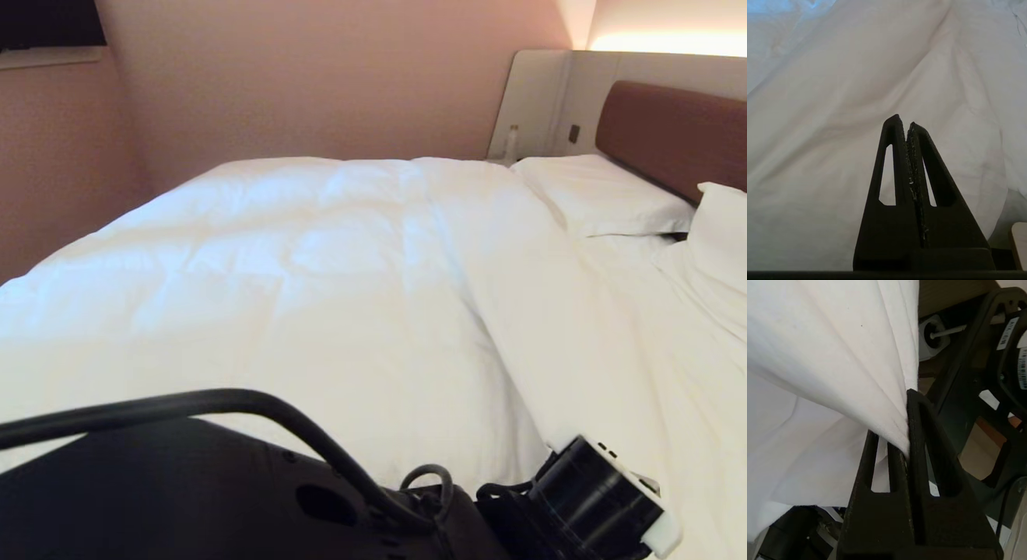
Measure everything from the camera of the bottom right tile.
At what distance from the camera does the surface at (945, 324) appear?
1. 0.852 metres
2. 1.845 metres
1

distance from camera to the surface at (953, 417)?
1. 0.042 metres
2. 0.300 metres
3. 0.081 metres
4. 0.155 metres
2

From where the camera stands, is the surface at (944, 415) or the surface at (1018, 473) closer?
1. the surface at (944, 415)
2. the surface at (1018, 473)
1

what depth is the surface at (1005, 435) at
1. 0.555 metres
2. 0.334 metres
2

Depth of the surface at (981, 315) from the viewer?
1. 1.161 metres
2. 0.320 metres
3. 0.609 metres
4. 2.213 metres
2

